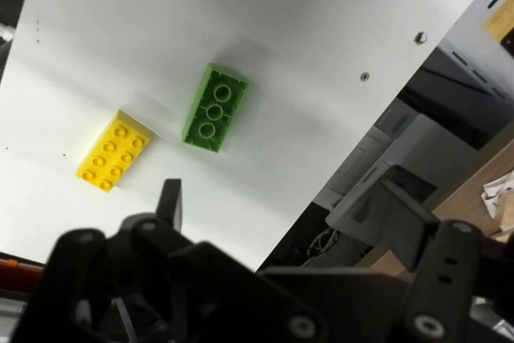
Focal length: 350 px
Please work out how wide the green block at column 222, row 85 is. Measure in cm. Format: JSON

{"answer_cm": 3.5}

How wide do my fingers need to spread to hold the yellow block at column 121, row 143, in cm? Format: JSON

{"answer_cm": 3.2}

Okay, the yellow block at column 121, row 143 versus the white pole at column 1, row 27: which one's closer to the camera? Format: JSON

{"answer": "yellow block"}

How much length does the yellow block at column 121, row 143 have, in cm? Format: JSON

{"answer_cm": 6.6}

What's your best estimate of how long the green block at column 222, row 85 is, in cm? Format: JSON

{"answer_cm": 6.5}

